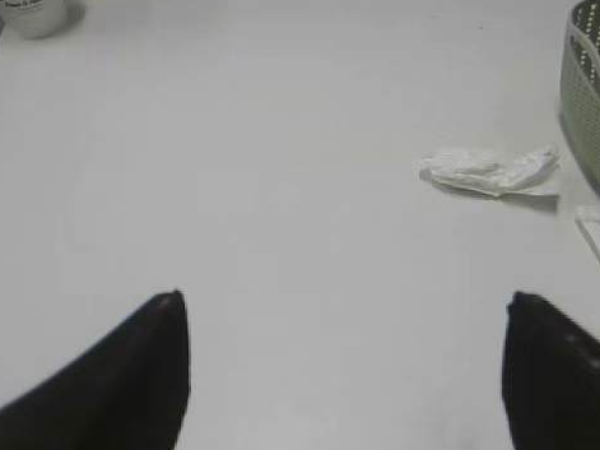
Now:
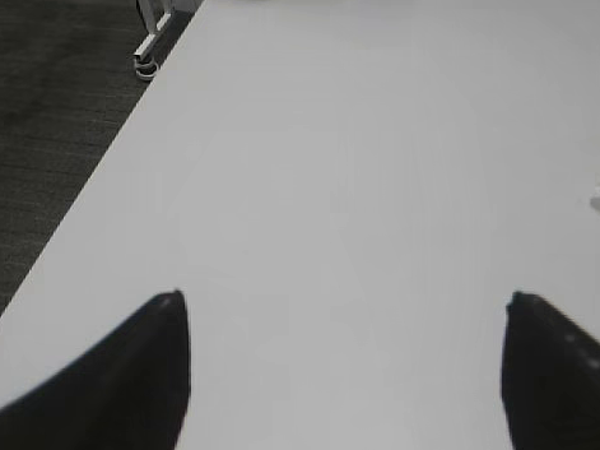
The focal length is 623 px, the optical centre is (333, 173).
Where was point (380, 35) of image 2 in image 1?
[193, 53]
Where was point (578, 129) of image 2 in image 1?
[396, 110]
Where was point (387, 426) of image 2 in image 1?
[273, 439]
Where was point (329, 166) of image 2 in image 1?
[166, 195]
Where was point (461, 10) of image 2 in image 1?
[269, 17]
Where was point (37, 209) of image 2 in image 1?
out of view
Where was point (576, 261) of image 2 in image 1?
[417, 232]
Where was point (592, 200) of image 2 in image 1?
[421, 173]
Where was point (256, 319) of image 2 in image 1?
hidden
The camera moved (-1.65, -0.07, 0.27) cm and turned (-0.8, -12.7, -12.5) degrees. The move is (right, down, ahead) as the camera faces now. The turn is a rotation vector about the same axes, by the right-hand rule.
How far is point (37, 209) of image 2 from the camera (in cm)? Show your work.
Same point in image 1: out of view, so can't triangulate
Depth ≈ 138.7 cm
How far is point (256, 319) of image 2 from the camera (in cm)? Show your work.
Same point in image 1: hidden, so can't triangulate
Depth ≈ 39.6 cm
